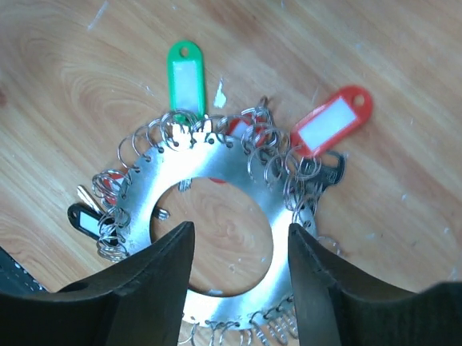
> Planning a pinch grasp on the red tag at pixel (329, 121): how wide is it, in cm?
2.2cm
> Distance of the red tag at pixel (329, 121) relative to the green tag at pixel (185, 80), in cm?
8.9cm
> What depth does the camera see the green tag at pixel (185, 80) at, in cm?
18.5cm
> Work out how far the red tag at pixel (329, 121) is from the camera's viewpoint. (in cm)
17.1cm
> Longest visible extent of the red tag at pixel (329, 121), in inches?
1.9in
